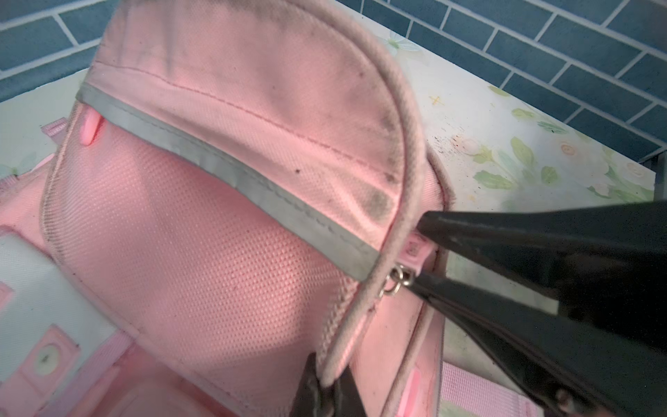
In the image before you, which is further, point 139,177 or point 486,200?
point 486,200

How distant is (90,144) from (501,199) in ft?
1.337

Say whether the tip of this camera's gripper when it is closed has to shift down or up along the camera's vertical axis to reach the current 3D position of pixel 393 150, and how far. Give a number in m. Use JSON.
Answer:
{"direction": "up", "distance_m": 0.074}

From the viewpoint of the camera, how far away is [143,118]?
119 millimetres

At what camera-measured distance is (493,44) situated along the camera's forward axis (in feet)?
1.400

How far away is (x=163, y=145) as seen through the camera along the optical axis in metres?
0.110

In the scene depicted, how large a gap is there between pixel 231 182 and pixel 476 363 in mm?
246

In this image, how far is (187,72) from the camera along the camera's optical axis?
0.110 metres

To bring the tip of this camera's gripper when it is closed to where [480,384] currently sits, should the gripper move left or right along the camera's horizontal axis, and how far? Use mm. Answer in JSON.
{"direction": "right", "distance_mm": 135}

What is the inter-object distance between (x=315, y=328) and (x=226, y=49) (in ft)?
0.377

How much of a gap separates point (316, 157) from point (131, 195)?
0.413 ft

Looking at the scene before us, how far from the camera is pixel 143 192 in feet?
0.441

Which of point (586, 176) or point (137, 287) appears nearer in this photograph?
point (137, 287)

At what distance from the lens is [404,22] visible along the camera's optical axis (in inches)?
19.37

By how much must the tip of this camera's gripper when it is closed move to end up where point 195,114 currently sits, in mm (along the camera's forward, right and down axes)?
(10, -56, -98)

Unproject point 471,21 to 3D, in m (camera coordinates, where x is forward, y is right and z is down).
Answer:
(0.428, 0.269, -0.353)

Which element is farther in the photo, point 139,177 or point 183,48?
point 139,177

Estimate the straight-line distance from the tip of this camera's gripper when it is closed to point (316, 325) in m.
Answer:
0.014

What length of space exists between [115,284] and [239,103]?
0.144 meters

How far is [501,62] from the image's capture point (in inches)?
17.14

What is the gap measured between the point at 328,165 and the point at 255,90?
1.72 inches

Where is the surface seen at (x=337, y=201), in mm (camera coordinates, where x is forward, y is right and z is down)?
(80, 4, -8)

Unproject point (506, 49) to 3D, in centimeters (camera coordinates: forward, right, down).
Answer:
(42.1, 32.8, -30.1)

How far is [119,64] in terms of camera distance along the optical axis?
135 millimetres

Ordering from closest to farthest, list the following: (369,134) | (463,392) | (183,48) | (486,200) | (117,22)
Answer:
(369,134)
(183,48)
(117,22)
(463,392)
(486,200)

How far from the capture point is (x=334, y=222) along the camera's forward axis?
0.263 feet

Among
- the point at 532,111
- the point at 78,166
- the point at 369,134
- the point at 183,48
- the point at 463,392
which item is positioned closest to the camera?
the point at 369,134
